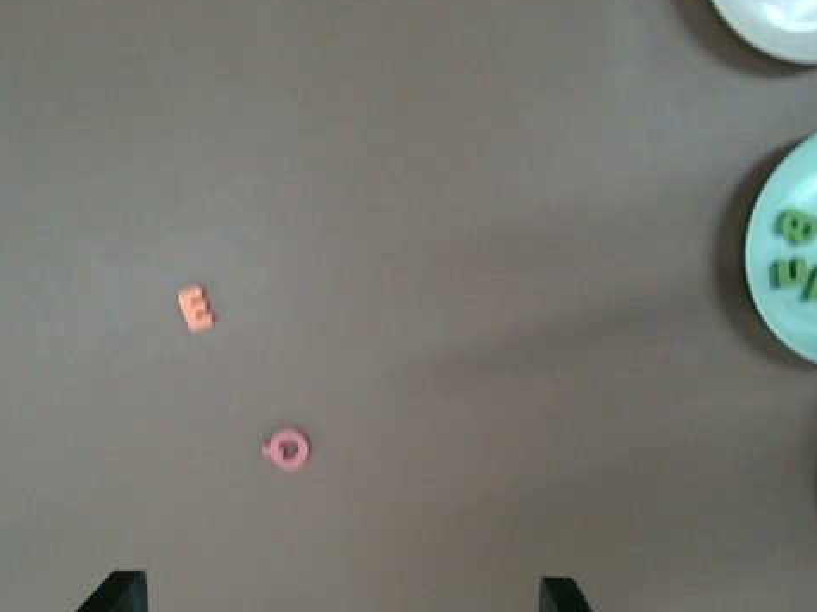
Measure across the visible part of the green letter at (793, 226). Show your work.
Physical span ≈ 3.5 cm
Edge pixels: (777, 219), (815, 235)
Span in pixels = sqrt((815 - 777)^2 + (235 - 219)^2) = 41 px
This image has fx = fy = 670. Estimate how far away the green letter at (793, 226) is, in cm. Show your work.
Depth = focal length * physical span / span in pixels = 670 * 3.5 / 41 = 57.2 cm
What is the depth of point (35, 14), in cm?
51.3
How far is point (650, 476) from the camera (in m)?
0.583
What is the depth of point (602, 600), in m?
0.600
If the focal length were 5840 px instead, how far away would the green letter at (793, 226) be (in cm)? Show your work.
Depth = focal length * physical span / span in pixels = 5840 * 3.5 / 41 = 498.5 cm
